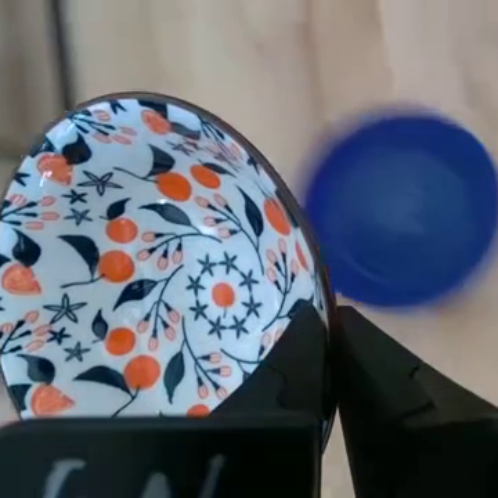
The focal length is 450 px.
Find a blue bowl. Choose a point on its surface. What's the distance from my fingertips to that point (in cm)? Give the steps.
Where the fingertips would meet: at (331, 332), depth ≈ 11.0 cm
Blue bowl: at (404, 187), depth ≈ 30.4 cm
Forward = object depth − fingertip depth = 30.4 − 11.0 = 19.4 cm
Right of the fingertips ≈ 6.8 cm
Down from the fingertips ≈ -6.4 cm
Distance = √(forward² + right² + down²) = √(19.4² + 6.8² + (-6.4)²) = 21.5 cm
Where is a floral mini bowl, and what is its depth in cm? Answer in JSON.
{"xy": [155, 270], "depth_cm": 15.9}
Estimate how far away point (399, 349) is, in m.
0.080
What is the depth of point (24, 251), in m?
0.153
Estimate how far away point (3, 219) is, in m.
0.150
